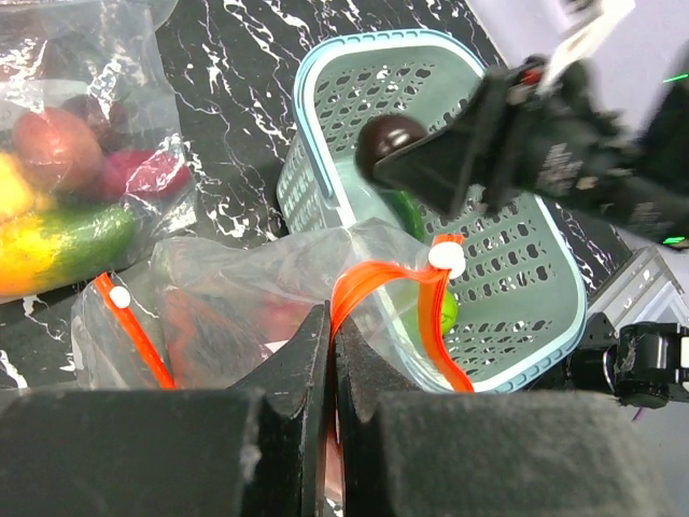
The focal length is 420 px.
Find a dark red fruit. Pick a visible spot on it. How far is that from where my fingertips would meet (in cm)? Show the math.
Where the fingertips would meet: pixel (331, 315), depth ≈ 14.9 cm
Dark red fruit: pixel (385, 134), depth ≈ 32.6 cm
Forward = object depth - fingertip depth = 32.6 - 14.9 = 17.7 cm
Right of the fingertips ≈ 4.0 cm
Down from the fingertips ≈ -11.7 cm
Distance = √(forward² + right² + down²) = √(17.7² + 4.0² + (-11.7)²) = 21.6 cm
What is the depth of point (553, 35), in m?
0.646
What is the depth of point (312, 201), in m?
0.339
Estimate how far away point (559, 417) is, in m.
0.032
